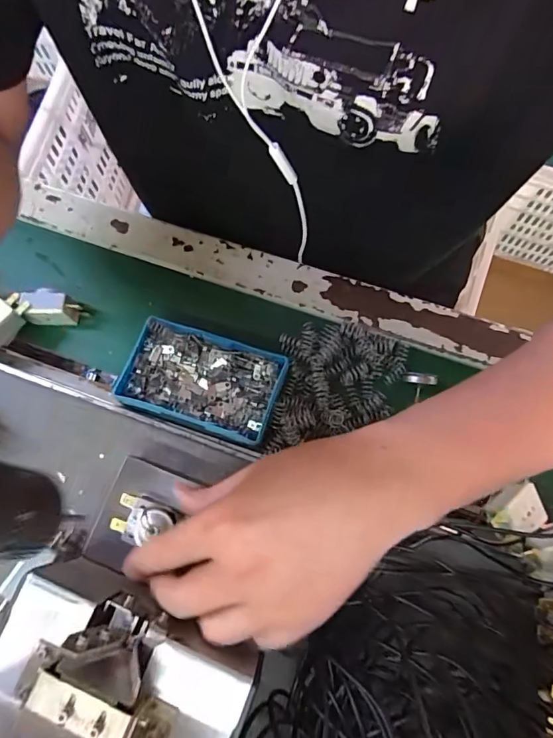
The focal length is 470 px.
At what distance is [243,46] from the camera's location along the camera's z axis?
0.856 feet

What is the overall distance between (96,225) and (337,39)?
25.9cm

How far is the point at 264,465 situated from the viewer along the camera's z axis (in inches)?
9.83

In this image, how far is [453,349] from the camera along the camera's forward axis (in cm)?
36.7

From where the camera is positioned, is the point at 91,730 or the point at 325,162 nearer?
the point at 91,730

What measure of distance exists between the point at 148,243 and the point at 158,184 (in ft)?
0.161

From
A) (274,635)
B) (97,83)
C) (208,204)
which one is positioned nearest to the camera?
(274,635)

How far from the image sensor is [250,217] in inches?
15.75

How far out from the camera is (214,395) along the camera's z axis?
360 mm

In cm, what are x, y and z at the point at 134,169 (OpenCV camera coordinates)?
(-11.2, -15.7, 36.8)

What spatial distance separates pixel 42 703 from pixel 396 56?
336 mm

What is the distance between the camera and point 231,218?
40.6cm

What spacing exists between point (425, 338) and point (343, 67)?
0.657ft

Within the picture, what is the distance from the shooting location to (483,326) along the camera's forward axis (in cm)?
37.6

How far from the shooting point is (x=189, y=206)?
0.400 metres

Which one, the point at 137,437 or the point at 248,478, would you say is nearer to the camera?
the point at 248,478

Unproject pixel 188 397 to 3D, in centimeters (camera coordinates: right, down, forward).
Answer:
(-6.7, 2.2, 36.0)

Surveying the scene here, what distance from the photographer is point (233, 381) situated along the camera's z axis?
363 millimetres

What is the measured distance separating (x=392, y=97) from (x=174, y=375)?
235 mm

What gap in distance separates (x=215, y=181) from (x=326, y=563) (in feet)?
0.972

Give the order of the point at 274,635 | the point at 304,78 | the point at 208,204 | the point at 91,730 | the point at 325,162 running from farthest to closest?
1. the point at 208,204
2. the point at 325,162
3. the point at 304,78
4. the point at 274,635
5. the point at 91,730

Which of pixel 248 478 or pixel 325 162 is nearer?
pixel 248 478

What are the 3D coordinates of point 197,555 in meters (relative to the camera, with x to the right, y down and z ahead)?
(-0.039, 0.092, 0.232)
